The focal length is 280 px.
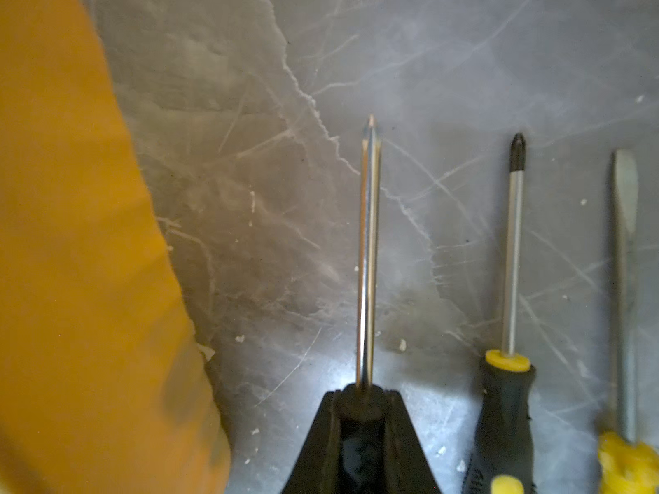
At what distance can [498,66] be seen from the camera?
0.317 ft

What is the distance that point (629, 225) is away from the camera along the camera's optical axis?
87mm

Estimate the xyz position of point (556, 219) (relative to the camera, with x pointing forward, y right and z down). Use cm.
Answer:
(9.4, 8.2, -0.9)

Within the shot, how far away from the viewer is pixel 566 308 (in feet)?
0.312

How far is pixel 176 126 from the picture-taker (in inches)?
5.51

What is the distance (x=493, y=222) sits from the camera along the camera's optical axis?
0.101 meters

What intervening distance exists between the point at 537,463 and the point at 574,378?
3.5cm

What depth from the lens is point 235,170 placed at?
0.132 metres

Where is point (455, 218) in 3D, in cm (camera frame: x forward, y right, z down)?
(10.5, 4.9, -1.0)

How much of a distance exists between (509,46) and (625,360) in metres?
0.112

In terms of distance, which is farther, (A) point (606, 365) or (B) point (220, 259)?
(B) point (220, 259)

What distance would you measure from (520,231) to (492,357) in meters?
0.044

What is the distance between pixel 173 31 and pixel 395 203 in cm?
13.0

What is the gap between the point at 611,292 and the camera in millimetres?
90

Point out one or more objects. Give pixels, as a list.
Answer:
- screwdriver [367, 256]

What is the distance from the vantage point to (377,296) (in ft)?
0.380

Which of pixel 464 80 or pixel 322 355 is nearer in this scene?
pixel 464 80
